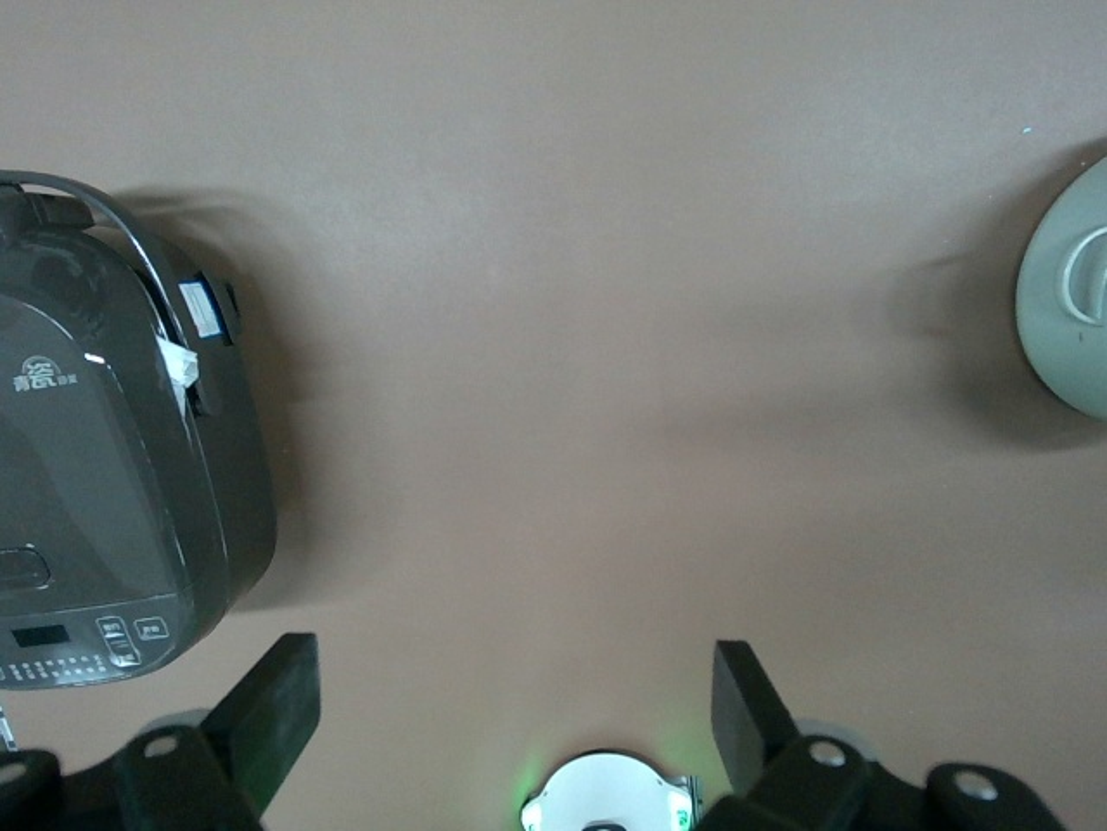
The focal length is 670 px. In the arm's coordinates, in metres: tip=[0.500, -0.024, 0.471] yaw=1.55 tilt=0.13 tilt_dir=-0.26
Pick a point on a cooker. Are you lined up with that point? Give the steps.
Cooker: pixel (106, 466)
Spot straight below the gripper: (562, 383)
Offset right in the picture ≈ -0.312 m
Offset up in the picture ≈ -0.023 m
Picture right, in the arm's axes = (cos(yaw), sin(yaw)) = (cos(1.55), sin(1.55)) = (0.021, 1.000)
Picture up, in the arm's axes = (-sin(yaw), cos(yaw)) = (-1.000, 0.021)
Move = offset right · picture right + offset up · picture up = -0.312 · (0.021, 1.000) + (-0.023) · (-1.000, 0.021) = (0.016, -0.312) m
Goal = tip + move = (0.500, -0.024) + (0.016, -0.312) = (0.516, -0.336) m
Length of the move = √(0.016² + (-0.312)²) = 0.312 m
Lined up (within 0.02 m)? 0.312 ≥ 0.02, so no
